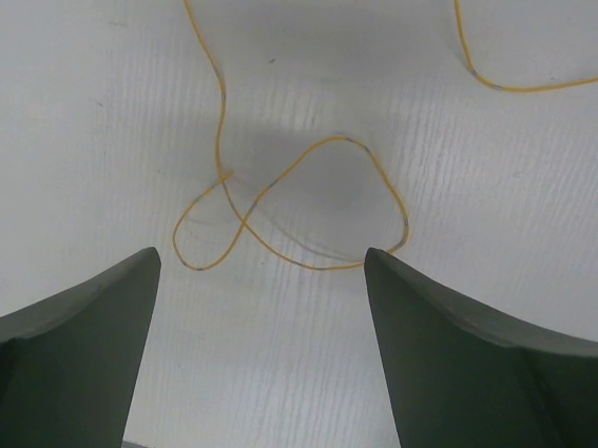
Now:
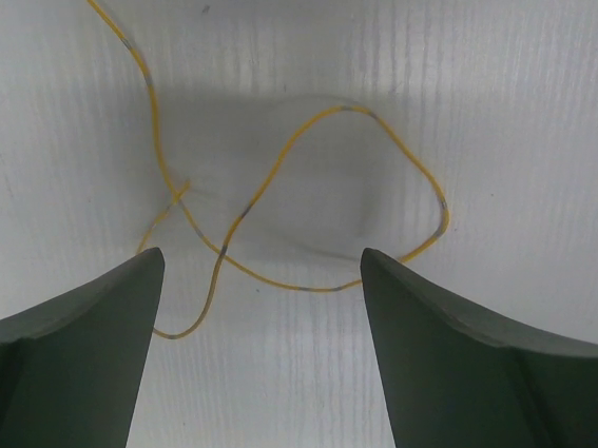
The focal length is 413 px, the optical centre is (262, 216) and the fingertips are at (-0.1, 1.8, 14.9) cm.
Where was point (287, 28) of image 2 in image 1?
[322, 83]
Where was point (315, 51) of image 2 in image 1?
[338, 100]
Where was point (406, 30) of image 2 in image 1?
[398, 99]
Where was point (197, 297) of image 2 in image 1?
[221, 246]
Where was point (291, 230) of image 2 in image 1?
[296, 217]
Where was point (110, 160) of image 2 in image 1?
[182, 146]
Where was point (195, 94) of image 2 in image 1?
[252, 113]
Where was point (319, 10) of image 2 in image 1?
[345, 75]
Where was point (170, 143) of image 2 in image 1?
[226, 142]
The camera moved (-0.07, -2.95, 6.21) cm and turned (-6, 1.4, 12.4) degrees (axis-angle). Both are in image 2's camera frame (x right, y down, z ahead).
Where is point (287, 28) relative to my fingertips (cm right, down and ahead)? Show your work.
In image 1: (322, 83)
Lens distortion: small
Corrected for the turn = (322, 83) rotated by (6, -1.4, -12.4) degrees = (278, 25)
Disparity in x = 278 - 287 = -9 px, too small to triangulate
Depth ≈ 13.5 cm
Right of the camera = (x - centre x) * depth / focal length = (287 - 262) * 13.5 / 413 = 0.8 cm
Down from the camera = (y - centre y) * depth / focal length = (28 - 216) * 13.5 / 413 = -6.1 cm
From the fingertips = (right, down, depth) - fingertips = (0.8, -6.1, 13.5) - (-0.1, 1.8, 14.9) = (0.9, -7.9, -1.4) cm
Between the fingers? no
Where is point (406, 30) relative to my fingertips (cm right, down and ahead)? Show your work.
In image 1: (398, 99)
Lens distortion: small
Corrected for the turn = (398, 99) rotated by (6, -1.4, -12.4) degrees = (358, 25)
Disparity in x = 358 - 406 = -48 px
Pixels from centre = 358 - 262 = 96 px
Depth = (focal length * move right - pixels from centre * move ahead) / disparity = (413 * (-0.07) - 96 * 6.21) / (-48) = (-28.91 - 596.16) / (-48) = -625.07 / (-48) = 13.0 cm
Right of the camera = (x - centre x) * depth / focal length = (406 - 262) * 13.0 / 413 = 4.5 cm
Down from the camera = (y - centre y) * depth / focal length = (30 - 216) * 13.0 / 413 = -5.9 cm
From the fingertips = (right, down, depth) - fingertips = (4.5, -5.9, 13.0) - (-0.1, 1.8, 14.9) = (4.6, -7.7, -1.9) cm
Between the fingers? no
